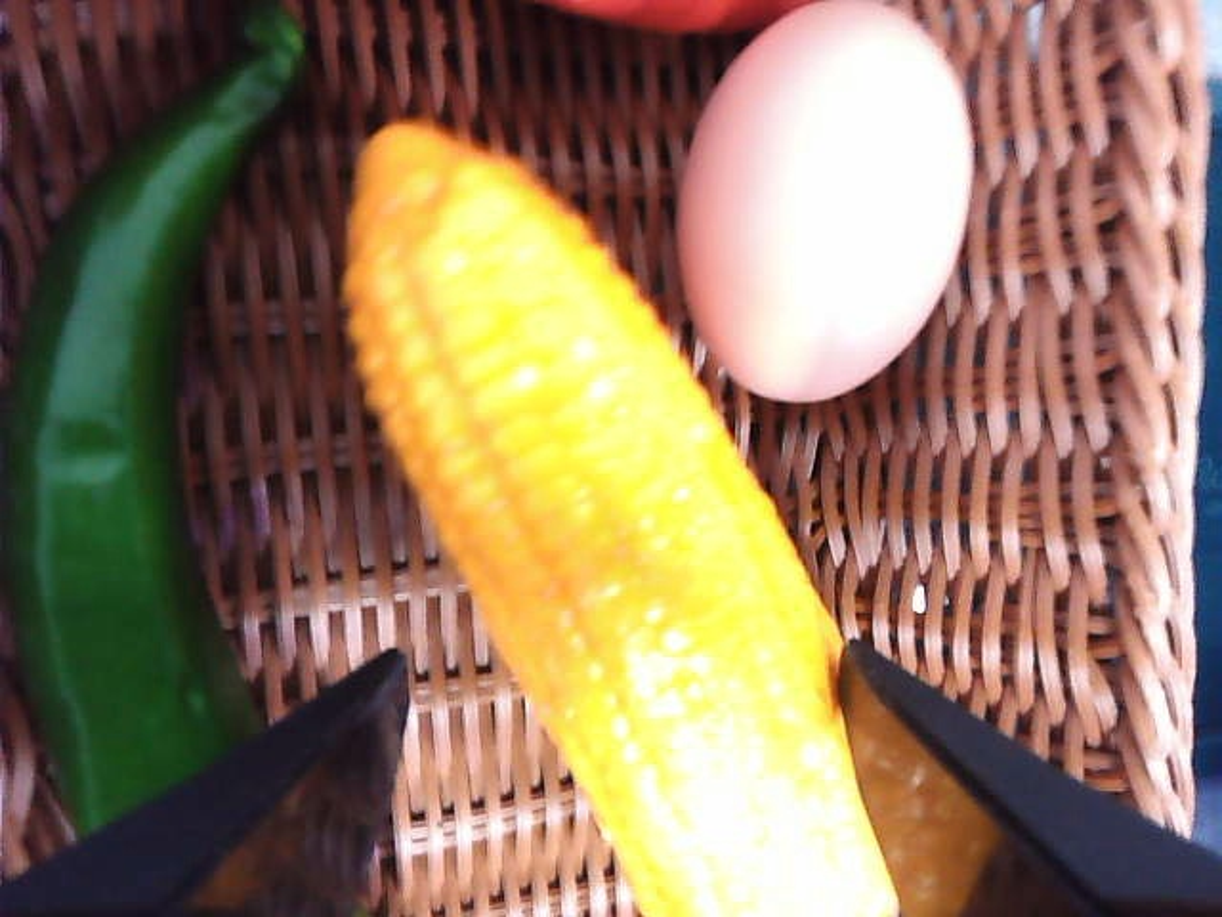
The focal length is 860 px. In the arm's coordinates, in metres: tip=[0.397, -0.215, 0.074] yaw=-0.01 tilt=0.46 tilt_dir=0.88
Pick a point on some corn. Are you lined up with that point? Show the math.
Corn: at (611, 575)
Where the gripper would land: (632, 667)
Error right in the image ≈ -0.006 m
Error up in the image ≈ 0.016 m
Image right, in the arm's axes = (cos(yaw), sin(yaw)) = (cos(-0.01), sin(-0.01)) = (1.000, -0.010)
Image up, in the arm's axes = (-sin(yaw), cos(yaw)) = (0.010, 1.000)
Move = error right * image right + error up * image up = -0.006 * (1.000, -0.010) + 0.016 * (0.010, 1.000) = (-0.006, 0.016) m
Target = tip + move = (0.397, -0.215) + (-0.006, 0.016) = (0.391, -0.199) m
Distance to move = sqrt((-0.006)^2 + 0.016^2) = 0.017 m
Lined up (within 0.02 m)? 0.017 < 0.02, so yes
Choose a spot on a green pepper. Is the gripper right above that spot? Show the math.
Green pepper: at (96, 497)
Where the gripper would land: (632, 667)
Error right in the image ≈ -0.068 m
Error up in the image ≈ 0.025 m
Image right, in the arm's axes = (cos(yaw), sin(yaw)) = (cos(-0.01), sin(-0.01)) = (1.000, -0.010)
Image up, in the arm's axes = (-sin(yaw), cos(yaw)) = (0.010, 1.000)
Move = error right * image right + error up * image up = -0.068 * (1.000, -0.010) + 0.025 * (0.010, 1.000) = (-0.068, 0.026) m
Target = tip + move = (0.397, -0.215) + (-0.068, 0.026) = (0.329, -0.189) m
Distance to move = sqrt((-0.068)^2 + 0.026^2) = 0.073 m
Lined up (within 0.02 m)? 0.073 >= 0.02, so no
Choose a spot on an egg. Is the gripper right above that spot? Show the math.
Egg: at (825, 201)
Where the gripper would land: (632, 667)
Error right in the image ≈ 0.029 m
Error up in the image ≈ 0.068 m
Image right, in the arm's axes = (cos(yaw), sin(yaw)) = (cos(-0.01), sin(-0.01)) = (1.000, -0.010)
Image up, in the arm's axes = (-sin(yaw), cos(yaw)) = (0.010, 1.000)
Move = error right * image right + error up * image up = 0.029 * (1.000, -0.010) + 0.068 * (0.010, 1.000) = (0.030, 0.068) m
Target = tip + move = (0.397, -0.215) + (0.030, 0.068) = (0.427, -0.147) m
Distance to move = sqrt(0.030^2 + 0.068^2) = 0.074 m
Lined up (within 0.02 m)? 0.074 >= 0.02, so no
